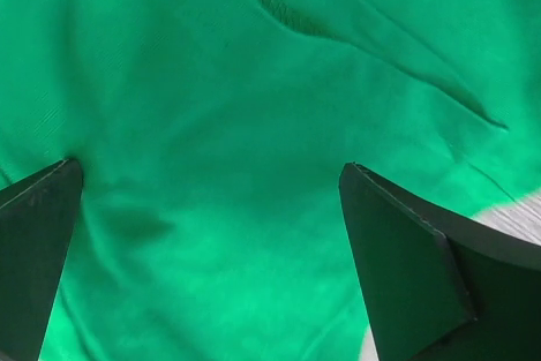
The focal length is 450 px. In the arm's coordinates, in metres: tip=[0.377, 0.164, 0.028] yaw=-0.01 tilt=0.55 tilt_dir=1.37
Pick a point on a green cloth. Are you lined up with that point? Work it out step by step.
Green cloth: pixel (218, 21)
Where the gripper would land: (207, 171)
Error right in the image ≈ 0.004 m
Error up in the image ≈ 0.049 m
Image right, in the arm's axes = (cos(yaw), sin(yaw)) = (cos(-0.01), sin(-0.01)) = (1.000, -0.010)
Image up, in the arm's axes = (-sin(yaw), cos(yaw)) = (0.010, 1.000)
Move = error right × image right + error up × image up = 0.004 × (1.000, -0.010) + 0.049 × (0.010, 1.000) = (0.004, 0.049) m
Goal = tip + move = (0.377, 0.164) + (0.004, 0.049) = (0.381, 0.213) m
Distance to move = √(0.004² + 0.049²) = 0.049 m
Lined up (within 0.02 m)? 0.049 ≥ 0.02, so no
